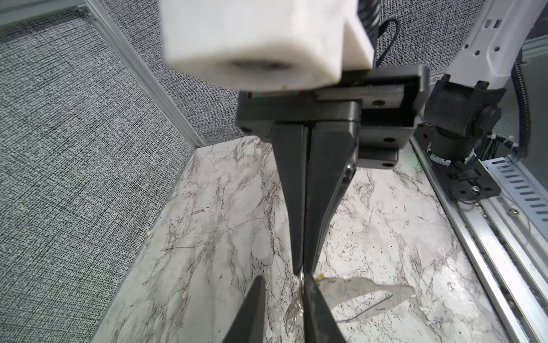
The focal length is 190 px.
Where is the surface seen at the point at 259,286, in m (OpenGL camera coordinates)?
(-0.010, -0.044, -0.082)

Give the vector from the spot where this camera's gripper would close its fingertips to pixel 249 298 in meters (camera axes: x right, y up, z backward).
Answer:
(-0.012, 0.006, 0.019)

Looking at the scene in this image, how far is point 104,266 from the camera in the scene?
1.554 feet

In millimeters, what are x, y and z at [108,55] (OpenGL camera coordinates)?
(-501, 325, -550)

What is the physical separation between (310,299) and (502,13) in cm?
38.3

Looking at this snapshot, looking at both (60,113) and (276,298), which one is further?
(60,113)

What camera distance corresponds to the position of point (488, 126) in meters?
0.29

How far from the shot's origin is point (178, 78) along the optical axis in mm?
640

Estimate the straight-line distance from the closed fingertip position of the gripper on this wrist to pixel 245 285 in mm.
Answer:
313

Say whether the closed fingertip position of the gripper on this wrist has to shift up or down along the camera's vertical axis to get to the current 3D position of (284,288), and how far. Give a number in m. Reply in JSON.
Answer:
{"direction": "down", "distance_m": 0.134}

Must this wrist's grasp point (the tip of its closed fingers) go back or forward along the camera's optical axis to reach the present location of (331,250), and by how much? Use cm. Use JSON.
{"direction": "forward", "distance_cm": 25.8}

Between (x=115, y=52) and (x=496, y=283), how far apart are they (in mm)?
972

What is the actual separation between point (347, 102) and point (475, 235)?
35.4 centimetres

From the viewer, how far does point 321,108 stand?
0.317 ft

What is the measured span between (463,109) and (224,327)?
0.50m

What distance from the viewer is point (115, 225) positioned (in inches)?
20.16

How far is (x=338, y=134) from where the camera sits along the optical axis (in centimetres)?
9.2

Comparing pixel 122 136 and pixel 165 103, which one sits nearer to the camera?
pixel 122 136

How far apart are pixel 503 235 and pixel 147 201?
815 millimetres

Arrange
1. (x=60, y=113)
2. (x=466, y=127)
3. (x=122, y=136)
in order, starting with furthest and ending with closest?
(x=122, y=136) > (x=60, y=113) > (x=466, y=127)

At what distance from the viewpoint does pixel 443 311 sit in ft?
0.83

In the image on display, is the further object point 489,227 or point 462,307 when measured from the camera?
point 489,227

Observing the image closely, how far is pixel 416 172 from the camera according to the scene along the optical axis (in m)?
0.39

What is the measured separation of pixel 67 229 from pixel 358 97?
25.01 inches

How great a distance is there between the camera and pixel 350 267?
0.33m

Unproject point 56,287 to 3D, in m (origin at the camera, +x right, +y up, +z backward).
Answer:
(-0.473, -0.216, -0.399)

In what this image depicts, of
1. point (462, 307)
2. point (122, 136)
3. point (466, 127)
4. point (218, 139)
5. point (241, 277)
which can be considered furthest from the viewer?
point (218, 139)
